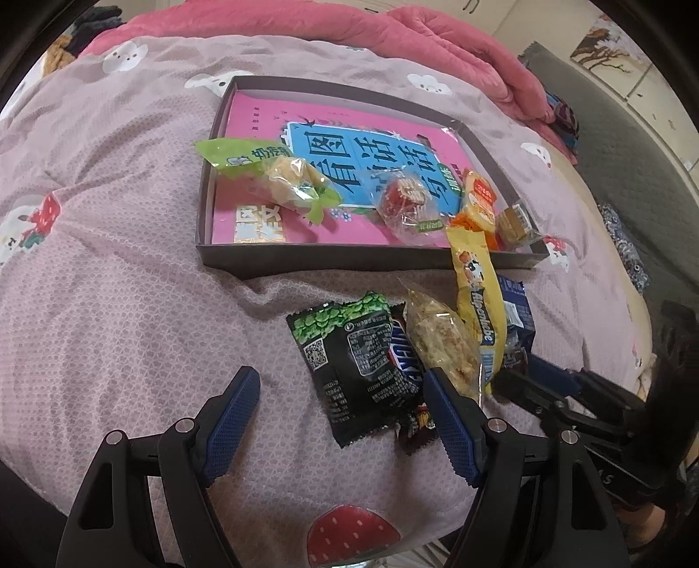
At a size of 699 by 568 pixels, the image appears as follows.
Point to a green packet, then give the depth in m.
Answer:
[271,175], 0.147 m

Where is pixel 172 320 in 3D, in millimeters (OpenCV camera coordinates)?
(-84, 10, 113)

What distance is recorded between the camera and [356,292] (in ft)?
0.516

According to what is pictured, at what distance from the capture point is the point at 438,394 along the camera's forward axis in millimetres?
96

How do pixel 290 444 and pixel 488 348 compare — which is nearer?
pixel 290 444

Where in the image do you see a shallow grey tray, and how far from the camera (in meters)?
(350, 262), 0.149 meters

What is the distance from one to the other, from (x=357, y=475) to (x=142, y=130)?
312 millimetres

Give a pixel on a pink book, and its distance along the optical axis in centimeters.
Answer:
(376, 171), 21.5 centimeters

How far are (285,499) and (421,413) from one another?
0.082 meters

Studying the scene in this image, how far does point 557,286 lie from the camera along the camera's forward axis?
0.774 ft

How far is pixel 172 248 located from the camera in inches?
5.15

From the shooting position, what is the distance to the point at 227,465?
0.072 metres

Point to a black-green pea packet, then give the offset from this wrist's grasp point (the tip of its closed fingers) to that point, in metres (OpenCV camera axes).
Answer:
[350, 358], offset (0.003, -0.008, -0.011)

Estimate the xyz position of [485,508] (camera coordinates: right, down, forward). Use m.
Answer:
(0.034, 0.050, 0.043)

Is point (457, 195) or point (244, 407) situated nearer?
point (244, 407)

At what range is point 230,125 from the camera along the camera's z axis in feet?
0.607

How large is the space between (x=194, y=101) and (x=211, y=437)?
27.7cm

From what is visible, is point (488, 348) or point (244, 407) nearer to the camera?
point (244, 407)

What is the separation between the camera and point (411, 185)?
0.553 ft

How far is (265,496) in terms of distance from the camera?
10.2 centimetres

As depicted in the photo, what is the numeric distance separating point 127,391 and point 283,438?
8.3cm
